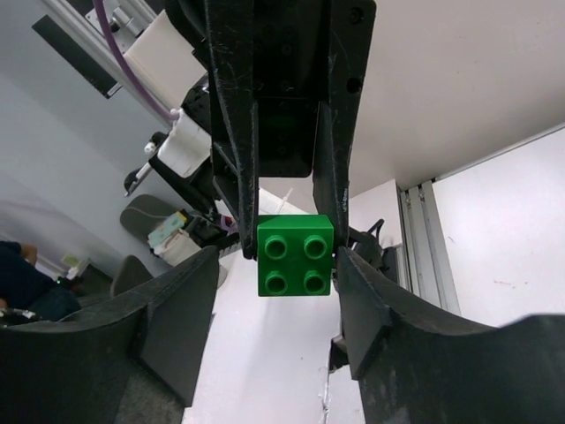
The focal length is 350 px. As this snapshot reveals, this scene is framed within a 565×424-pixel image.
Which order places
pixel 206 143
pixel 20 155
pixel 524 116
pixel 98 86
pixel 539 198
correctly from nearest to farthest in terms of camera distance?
pixel 206 143
pixel 539 198
pixel 524 116
pixel 98 86
pixel 20 155

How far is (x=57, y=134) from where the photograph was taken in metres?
2.462

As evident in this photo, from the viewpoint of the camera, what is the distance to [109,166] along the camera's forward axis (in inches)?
105.35

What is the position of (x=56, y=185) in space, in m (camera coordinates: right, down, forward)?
(-1.637, -0.165, 2.397)

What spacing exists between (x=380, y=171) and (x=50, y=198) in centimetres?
243.9

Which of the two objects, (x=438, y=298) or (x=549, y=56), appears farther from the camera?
(x=549, y=56)

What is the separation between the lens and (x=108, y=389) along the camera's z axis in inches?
2.50

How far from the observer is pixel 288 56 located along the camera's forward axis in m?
0.181

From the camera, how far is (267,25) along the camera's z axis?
173 mm

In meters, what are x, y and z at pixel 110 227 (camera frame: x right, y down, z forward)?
(-1.356, 0.135, 2.602)

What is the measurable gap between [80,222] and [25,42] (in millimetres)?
1208

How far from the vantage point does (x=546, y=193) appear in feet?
1.694

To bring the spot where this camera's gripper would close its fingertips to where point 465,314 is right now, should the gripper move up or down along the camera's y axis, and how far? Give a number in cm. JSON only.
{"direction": "down", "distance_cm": 12.7}

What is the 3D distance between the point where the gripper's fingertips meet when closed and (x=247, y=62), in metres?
0.088

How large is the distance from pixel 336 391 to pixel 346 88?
0.491m

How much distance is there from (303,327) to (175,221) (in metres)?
2.144

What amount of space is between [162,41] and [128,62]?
7.8 centimetres

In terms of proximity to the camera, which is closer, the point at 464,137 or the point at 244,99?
the point at 244,99

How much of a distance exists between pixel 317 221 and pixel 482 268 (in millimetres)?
454

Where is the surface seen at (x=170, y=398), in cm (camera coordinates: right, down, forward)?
(-3.2, 5.1, 9.2)

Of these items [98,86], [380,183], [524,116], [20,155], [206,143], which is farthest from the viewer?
[20,155]

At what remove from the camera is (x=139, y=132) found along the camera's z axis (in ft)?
8.348

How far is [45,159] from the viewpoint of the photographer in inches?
93.64

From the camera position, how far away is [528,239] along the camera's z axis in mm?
487

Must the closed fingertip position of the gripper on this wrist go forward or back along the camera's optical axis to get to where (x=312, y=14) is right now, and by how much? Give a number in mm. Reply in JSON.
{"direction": "forward", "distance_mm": 23}

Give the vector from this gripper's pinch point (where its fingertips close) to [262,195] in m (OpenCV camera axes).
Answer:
(-0.036, -0.040, 0.376)

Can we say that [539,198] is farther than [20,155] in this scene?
No
